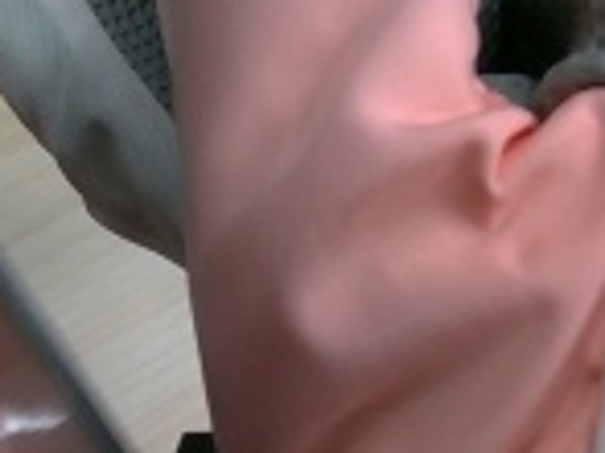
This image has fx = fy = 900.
[request] Which of the fabric at pixel (388, 310) or the surface at (39, 331) is the shorter distance from the camera?
a: the surface at (39, 331) b: the fabric at pixel (388, 310)
[reply] b
[request] How far off is the surface at (368, 310) from the surface at (14, 319)?
a: 0.690 m b: 0.338 m c: 0.166 m
[reply] c
[request] Depth check: is the surface at (454, 88) in front of the surface at (14, 319) from the camera's point of view?
a: Yes b: No
[reply] a
[request] Between the fabric at pixel (388, 310) and the surface at (532, 438), how far is it?
[reply] 0.014 m
[request] how far is it the surface at (553, 228) to the surface at (425, 6)
[reply] 0.020 m
[request] How far does the surface at (425, 6) lie from the point of view of this shot?
a: 0.069 m b: 0.033 m
[reply] a
